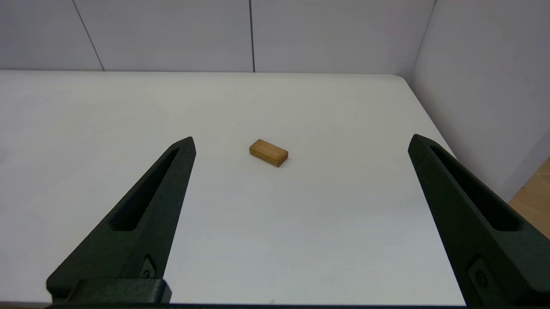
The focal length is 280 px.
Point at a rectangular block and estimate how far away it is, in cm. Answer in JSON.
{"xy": [268, 152], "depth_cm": 44.2}
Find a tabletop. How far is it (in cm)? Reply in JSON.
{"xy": [86, 129], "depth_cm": 53.1}
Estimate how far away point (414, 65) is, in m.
0.68
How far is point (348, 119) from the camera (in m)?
0.55
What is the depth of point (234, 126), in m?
0.53
